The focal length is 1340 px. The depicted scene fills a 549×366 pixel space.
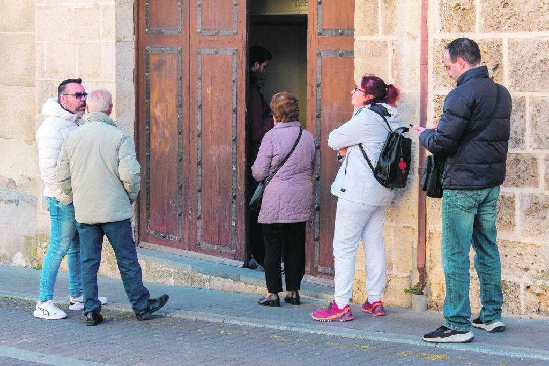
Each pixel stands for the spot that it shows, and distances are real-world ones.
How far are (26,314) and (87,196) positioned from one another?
62.4 inches

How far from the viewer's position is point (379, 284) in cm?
1045

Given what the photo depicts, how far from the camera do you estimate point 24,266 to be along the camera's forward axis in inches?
591

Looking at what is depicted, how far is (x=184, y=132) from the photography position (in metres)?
13.5

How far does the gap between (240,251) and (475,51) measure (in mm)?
4915

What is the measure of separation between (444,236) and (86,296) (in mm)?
2941

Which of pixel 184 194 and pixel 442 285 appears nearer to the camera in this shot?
pixel 442 285

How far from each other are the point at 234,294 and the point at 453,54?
4.34 meters

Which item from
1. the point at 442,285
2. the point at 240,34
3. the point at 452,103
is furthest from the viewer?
the point at 240,34

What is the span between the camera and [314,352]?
29.0 ft

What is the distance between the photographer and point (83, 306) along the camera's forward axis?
10.9m

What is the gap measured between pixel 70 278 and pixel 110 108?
168 cm

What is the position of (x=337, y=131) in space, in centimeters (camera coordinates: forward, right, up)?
(1013, 47, 39)

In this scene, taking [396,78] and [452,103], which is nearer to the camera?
[452,103]

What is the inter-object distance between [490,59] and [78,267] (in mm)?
3857

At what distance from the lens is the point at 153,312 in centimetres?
1064

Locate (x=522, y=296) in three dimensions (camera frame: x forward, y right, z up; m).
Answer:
(9.95, 1.84, -0.84)

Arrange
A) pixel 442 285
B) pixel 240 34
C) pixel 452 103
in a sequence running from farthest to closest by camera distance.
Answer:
pixel 240 34 → pixel 442 285 → pixel 452 103

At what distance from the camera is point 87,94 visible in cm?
1111

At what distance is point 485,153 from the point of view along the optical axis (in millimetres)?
8730

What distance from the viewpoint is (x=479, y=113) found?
28.4 feet

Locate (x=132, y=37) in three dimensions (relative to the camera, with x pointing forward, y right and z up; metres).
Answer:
(13.74, -1.45, 1.49)

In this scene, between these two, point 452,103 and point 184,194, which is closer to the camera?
point 452,103
